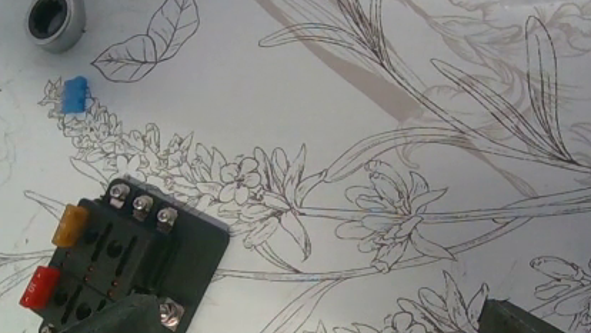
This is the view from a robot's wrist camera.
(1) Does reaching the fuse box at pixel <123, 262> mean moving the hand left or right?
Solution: Left
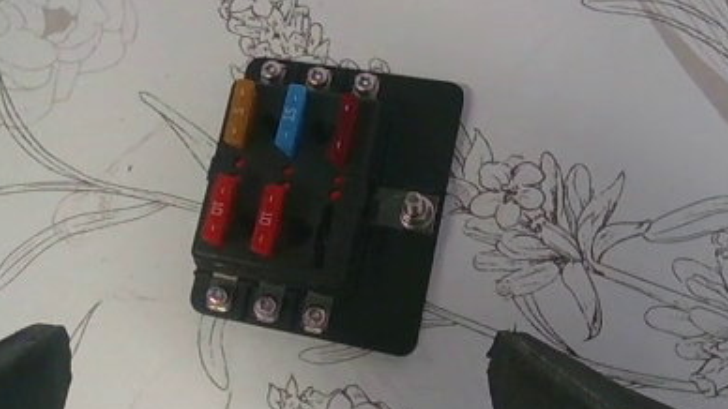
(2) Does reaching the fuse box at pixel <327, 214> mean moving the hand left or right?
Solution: Right
